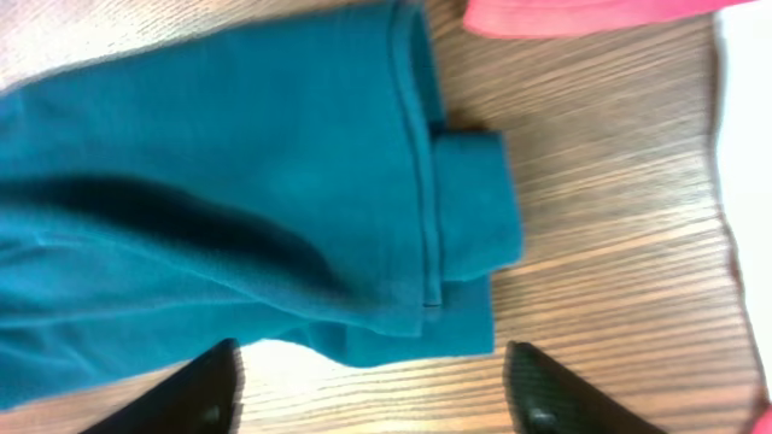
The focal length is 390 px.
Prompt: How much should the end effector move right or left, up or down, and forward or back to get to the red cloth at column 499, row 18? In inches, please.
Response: 1.7 to the right, 3.1 up, 3.6 forward

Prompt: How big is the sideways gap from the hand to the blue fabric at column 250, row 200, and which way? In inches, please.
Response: 2.7 to the left

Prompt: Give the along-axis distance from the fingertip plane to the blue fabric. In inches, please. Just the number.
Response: 4.4

